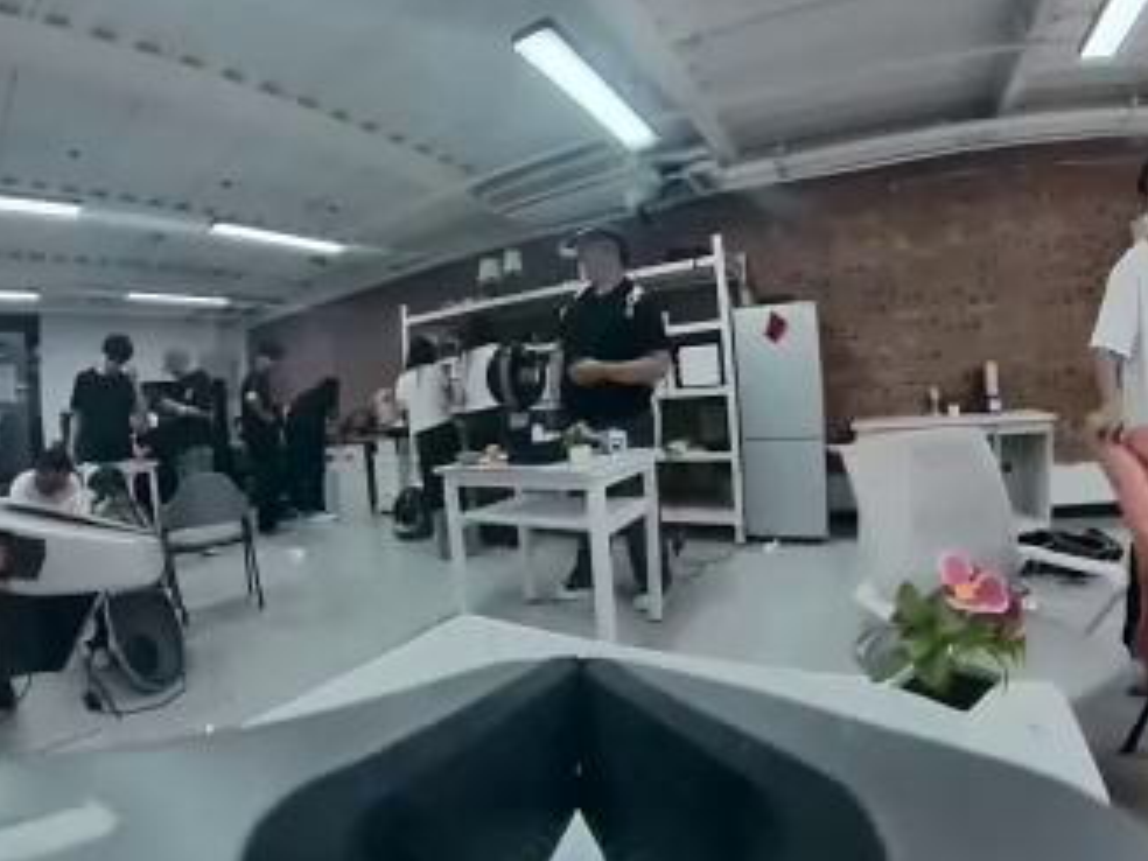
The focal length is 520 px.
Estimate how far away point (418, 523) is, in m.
3.99
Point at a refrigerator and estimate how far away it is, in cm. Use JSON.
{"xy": [775, 337], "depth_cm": 319.0}
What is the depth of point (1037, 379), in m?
2.88
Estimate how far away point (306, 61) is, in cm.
231.9
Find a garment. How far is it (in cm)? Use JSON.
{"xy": [603, 327], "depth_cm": 235.2}
